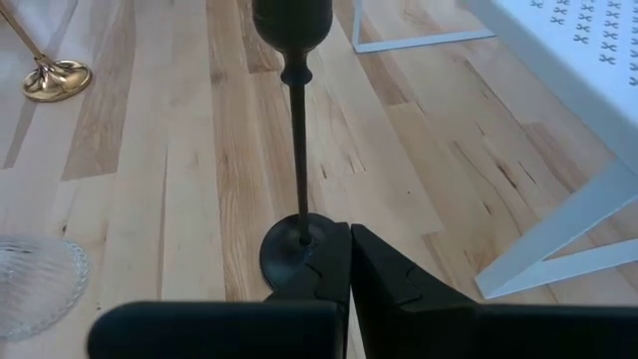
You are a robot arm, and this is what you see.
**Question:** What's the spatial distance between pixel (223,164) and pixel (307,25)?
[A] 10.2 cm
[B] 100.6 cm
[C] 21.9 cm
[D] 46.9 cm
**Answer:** C

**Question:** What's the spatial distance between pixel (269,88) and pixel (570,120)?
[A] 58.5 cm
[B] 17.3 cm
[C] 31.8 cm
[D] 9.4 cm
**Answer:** C

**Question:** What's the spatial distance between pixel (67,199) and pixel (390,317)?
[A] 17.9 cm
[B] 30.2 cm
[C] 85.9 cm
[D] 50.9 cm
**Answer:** B

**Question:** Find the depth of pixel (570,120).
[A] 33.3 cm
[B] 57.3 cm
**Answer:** A

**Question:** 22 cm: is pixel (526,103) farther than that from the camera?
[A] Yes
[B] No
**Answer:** A

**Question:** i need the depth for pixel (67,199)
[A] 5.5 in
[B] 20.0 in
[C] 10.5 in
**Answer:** C

